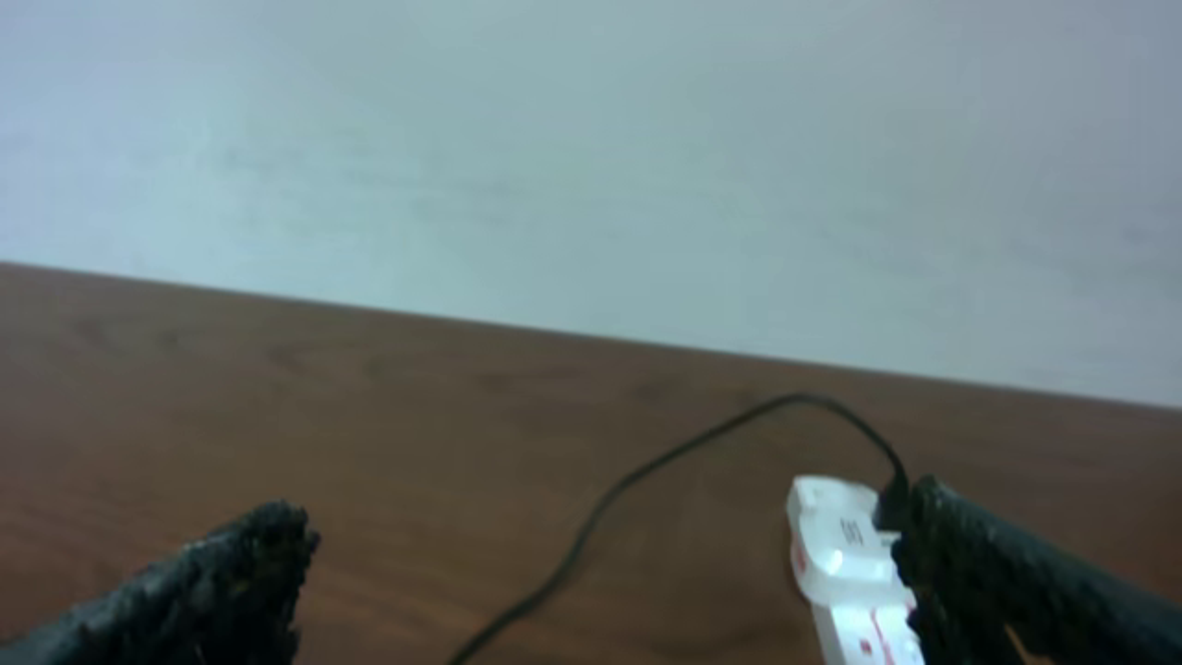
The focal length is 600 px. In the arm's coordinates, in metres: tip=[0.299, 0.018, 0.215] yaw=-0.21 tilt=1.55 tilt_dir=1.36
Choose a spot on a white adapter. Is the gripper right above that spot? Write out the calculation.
White adapter: pixel (856, 592)
Where the gripper would land: below the picture
Offset right in the picture: about 0.152 m
Offset up in the picture: about 0.152 m
Picture right, in the arm's axes = (cos(yaw), sin(yaw)) = (cos(-0.21), sin(-0.21)) = (0.978, -0.208)
Picture up, in the arm's axes = (-sin(yaw), cos(yaw)) = (0.208, 0.978)
Move = offset right * picture right + offset up * picture up = 0.152 * (0.978, -0.208) + 0.152 * (0.208, 0.978) = (0.180, 0.117) m
Target = tip + move = (0.299, 0.018) + (0.180, 0.117) = (0.479, 0.135) m
Length of the move = sqrt(0.180^2 + 0.117^2) = 0.215 m
Lined up (within 0.02 m)? 0.215 >= 0.02, so no
